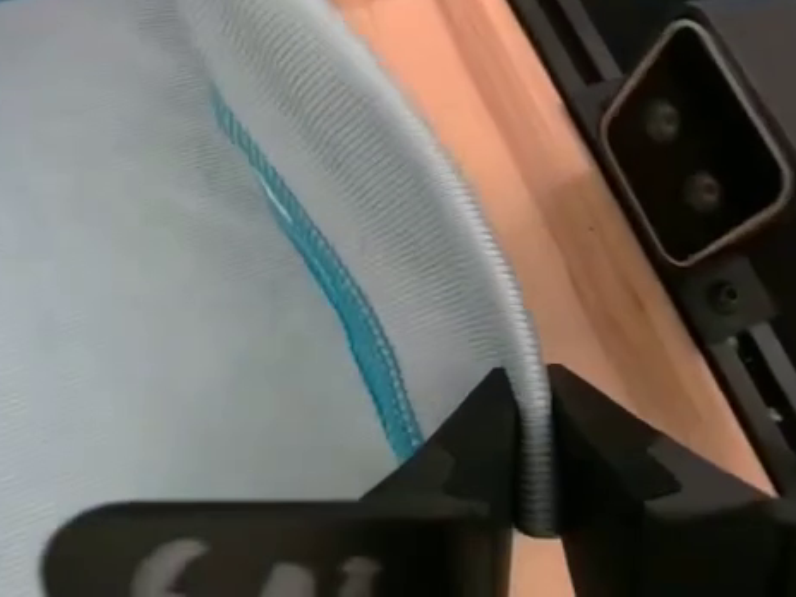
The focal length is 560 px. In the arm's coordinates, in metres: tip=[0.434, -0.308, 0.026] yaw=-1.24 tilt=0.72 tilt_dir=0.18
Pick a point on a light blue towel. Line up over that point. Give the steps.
Light blue towel: at (222, 311)
Going straight down, the gripper lands at: (504, 409)
Error right in the image ≈ -0.066 m
Error up in the image ≈ 0.021 m
Image right, in the arm's axes = (cos(yaw), sin(yaw)) = (cos(-1.24), sin(-1.24)) = (0.325, -0.946)
Image up, in the arm's axes = (-sin(yaw), cos(yaw)) = (0.946, 0.325)
Move = error right × image right + error up × image up = -0.066 × (0.325, -0.946) + 0.021 × (0.946, 0.325) = (-0.002, 0.069) m
Target = tip + move = (0.434, -0.308) + (-0.002, 0.069) = (0.432, -0.239) m
Distance to move = √((-0.002)² + 0.069²) = 0.069 m
Already lined up (within 0.02 m)? 0.069 ≥ 0.02, so no
